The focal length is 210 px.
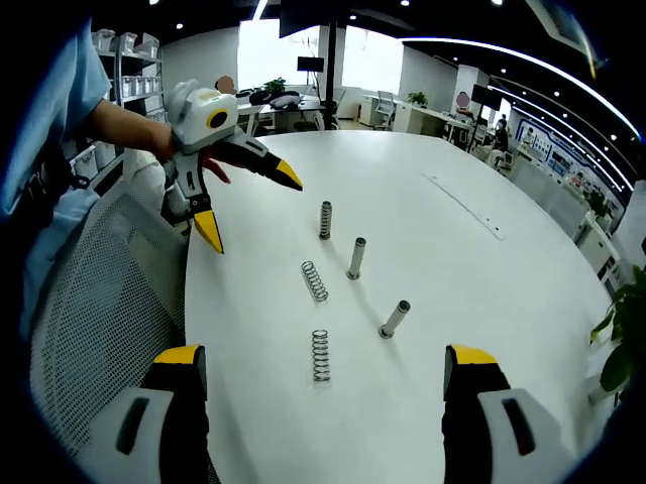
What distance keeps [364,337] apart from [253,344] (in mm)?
116

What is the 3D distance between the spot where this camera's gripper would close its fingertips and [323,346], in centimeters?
7.6

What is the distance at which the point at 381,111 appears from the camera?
11.511 feet

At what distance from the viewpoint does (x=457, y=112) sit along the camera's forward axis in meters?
2.906

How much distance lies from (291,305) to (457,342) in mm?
204

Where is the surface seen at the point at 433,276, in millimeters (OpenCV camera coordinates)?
(151, 38, 273)

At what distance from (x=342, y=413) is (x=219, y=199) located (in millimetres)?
412

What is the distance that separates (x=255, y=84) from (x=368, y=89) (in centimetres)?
243.4

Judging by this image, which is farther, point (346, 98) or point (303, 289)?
point (346, 98)

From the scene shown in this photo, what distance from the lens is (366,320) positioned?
8.84 inches

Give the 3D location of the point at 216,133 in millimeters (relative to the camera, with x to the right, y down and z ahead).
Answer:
(-128, -135, 197)

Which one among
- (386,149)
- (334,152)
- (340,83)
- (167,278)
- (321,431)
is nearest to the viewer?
(321,431)

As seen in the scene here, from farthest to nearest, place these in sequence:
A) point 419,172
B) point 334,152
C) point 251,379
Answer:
point 334,152 → point 419,172 → point 251,379

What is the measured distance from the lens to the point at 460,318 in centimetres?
22.5

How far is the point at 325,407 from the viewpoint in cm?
15.5

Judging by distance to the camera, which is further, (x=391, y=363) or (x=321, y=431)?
(x=391, y=363)

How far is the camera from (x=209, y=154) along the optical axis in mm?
235

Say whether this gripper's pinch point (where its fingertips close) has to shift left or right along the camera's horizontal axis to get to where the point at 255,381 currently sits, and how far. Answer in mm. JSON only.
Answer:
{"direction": "left", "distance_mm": 72}

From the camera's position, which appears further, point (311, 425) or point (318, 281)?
point (318, 281)

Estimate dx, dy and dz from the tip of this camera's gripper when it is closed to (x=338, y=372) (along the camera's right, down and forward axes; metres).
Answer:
(0.007, 0.057, 0.056)

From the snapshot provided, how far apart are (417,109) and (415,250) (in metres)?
3.670

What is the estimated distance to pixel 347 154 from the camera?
58.3 cm

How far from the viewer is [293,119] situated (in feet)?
8.107

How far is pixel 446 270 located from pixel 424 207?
17.1cm

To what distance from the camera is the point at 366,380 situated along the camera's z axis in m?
0.175

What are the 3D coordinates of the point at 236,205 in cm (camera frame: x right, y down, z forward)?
(-16.9, -8.4, 36.9)

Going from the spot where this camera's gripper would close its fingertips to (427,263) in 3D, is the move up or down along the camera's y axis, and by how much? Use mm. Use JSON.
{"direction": "up", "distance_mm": 41}
